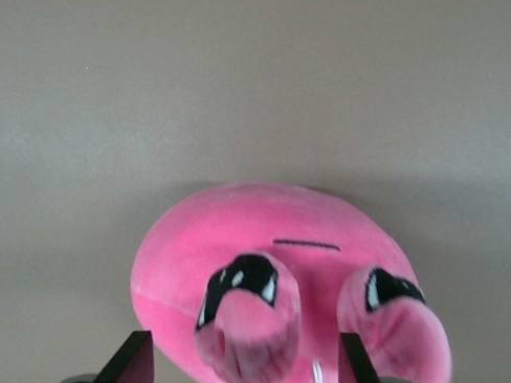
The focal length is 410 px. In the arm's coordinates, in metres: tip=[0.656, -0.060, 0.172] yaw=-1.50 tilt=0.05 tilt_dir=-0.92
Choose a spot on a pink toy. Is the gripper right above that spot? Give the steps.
Pink toy: at (251, 275)
Spot straight below the gripper: (244, 362)
Gap right in the picture ≈ 0.003 m
Gap up in the picture ≈ 0.034 m
Picture right, in the arm's axes = (cos(yaw), sin(yaw)) = (cos(-1.50), sin(-1.50)) = (0.071, -0.997)
Picture up, in the arm's axes = (-sin(yaw), cos(yaw)) = (0.997, 0.071)
Move = gap right × picture right + gap up × picture up = 0.003 × (0.071, -0.997) + 0.034 × (0.997, 0.071) = (0.034, -0.001) m
Goal = tip + move = (0.656, -0.060) + (0.034, -0.001) = (0.690, -0.061) m
Distance to move = √(0.034² + (-0.001)²) = 0.034 m
Lined up (within 0.02 m)? 0.034 ≥ 0.02, so no
